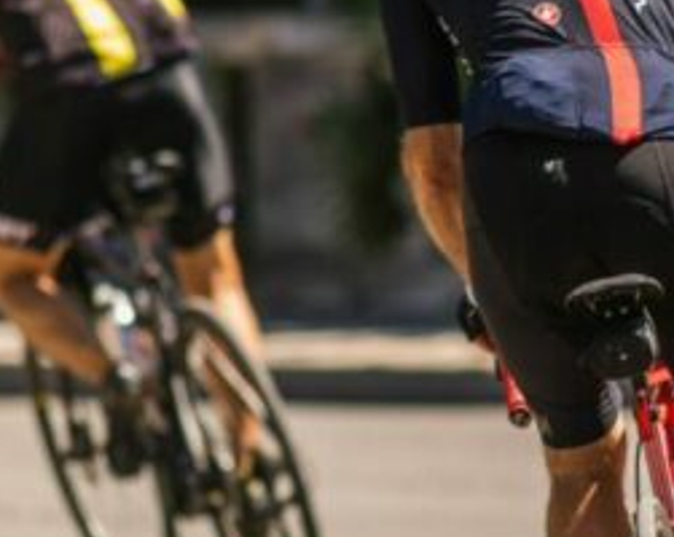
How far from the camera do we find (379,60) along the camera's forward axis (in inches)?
1049

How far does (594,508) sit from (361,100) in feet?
52.0

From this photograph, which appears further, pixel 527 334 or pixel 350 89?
pixel 350 89

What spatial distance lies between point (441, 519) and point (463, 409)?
14.4 feet

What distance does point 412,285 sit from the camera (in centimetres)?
2708

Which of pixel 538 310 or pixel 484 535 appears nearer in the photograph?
pixel 538 310

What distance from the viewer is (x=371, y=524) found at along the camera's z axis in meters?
19.1

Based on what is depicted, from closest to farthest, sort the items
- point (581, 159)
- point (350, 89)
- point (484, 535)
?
point (581, 159) < point (484, 535) < point (350, 89)

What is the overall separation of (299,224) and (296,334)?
4.84ft

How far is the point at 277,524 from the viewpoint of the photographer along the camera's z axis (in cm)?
1606

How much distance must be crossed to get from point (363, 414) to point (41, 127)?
679 cm

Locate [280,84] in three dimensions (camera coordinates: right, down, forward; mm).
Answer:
(-211, -689, 27334)

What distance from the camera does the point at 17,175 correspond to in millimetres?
16729

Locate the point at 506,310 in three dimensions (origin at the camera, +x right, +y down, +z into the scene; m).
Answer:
(0.25, 0.06, 10.86)

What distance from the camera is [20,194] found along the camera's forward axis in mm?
16716

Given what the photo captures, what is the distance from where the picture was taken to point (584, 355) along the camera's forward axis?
10636mm

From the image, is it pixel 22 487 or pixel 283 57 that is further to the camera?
pixel 283 57

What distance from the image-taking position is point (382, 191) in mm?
26933

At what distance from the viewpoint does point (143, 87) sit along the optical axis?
16.7m

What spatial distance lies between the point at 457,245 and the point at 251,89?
54.2 ft

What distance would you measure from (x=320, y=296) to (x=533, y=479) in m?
6.89

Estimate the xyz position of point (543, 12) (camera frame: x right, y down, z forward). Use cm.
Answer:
(30, -38, 1075)

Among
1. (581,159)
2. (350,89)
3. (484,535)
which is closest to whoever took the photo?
(581,159)
